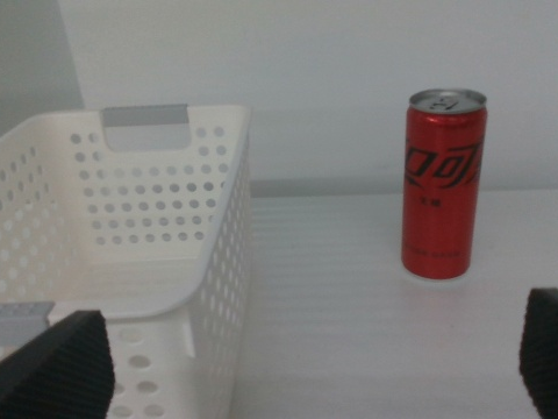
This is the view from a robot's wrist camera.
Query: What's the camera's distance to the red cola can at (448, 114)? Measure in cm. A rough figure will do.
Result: Looks like 36cm.
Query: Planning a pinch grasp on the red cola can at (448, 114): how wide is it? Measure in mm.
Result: Looks like 55mm.
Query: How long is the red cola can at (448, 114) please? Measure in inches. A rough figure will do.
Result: 6in or so.
